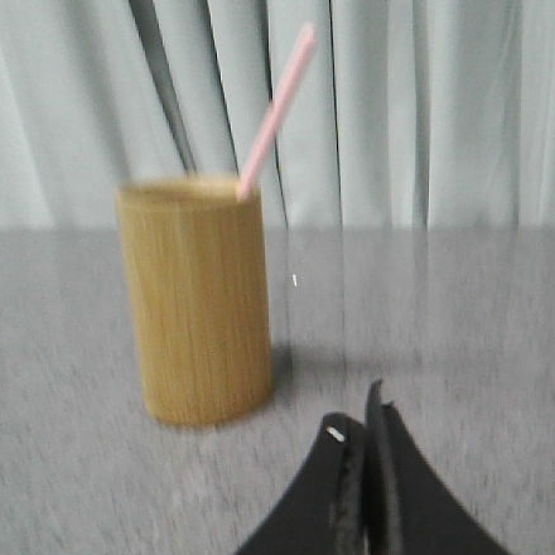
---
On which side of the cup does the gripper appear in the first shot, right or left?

right

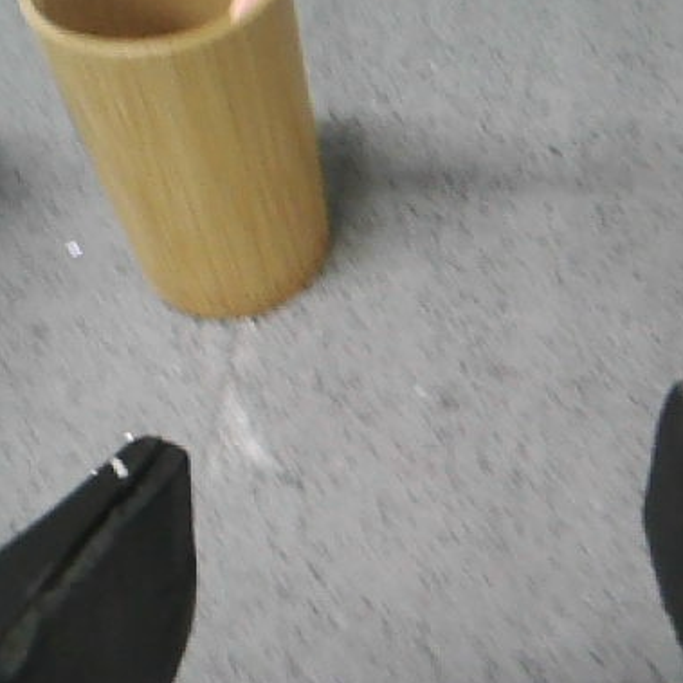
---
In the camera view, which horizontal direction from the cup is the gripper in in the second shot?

right

